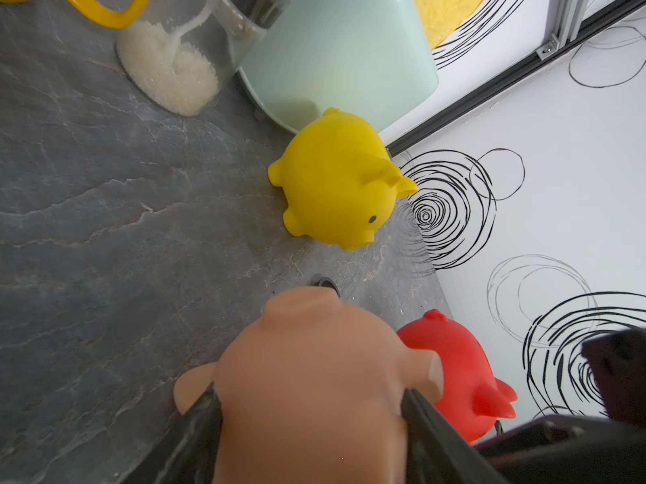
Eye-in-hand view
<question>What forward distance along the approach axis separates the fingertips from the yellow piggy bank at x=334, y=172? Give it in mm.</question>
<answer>160 mm.</answer>
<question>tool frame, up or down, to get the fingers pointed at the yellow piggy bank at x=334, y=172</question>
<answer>Up.</answer>
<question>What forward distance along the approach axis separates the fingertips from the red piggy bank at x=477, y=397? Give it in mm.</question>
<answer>95 mm.</answer>
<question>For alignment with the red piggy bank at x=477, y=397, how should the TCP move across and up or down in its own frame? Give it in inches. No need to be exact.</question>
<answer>Right: 6 in; down: 5 in.</answer>
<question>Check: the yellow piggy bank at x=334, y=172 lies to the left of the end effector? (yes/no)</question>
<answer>No.</answer>
